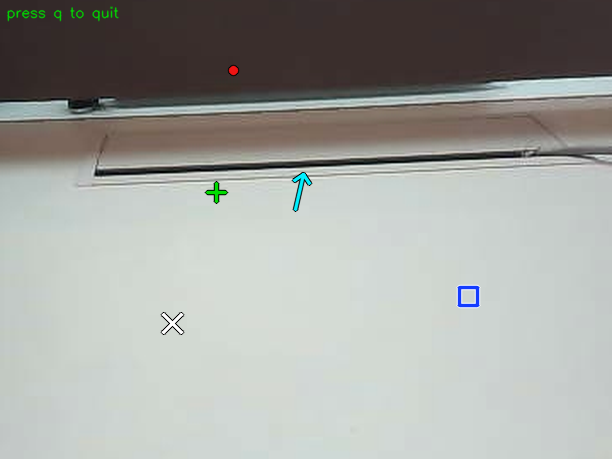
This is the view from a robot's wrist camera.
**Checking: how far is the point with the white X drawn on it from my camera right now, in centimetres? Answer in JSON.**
{"value_cm": 40}

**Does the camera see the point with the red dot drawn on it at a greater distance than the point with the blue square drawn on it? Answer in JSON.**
{"value": true}

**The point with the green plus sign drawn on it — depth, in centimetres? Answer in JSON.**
{"value_cm": 56}

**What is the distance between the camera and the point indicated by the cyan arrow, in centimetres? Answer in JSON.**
{"value_cm": 59}

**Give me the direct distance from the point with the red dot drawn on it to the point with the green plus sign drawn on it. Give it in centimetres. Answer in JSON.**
{"value_cm": 16}

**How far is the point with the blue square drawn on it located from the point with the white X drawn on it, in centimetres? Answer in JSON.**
{"value_cm": 17}

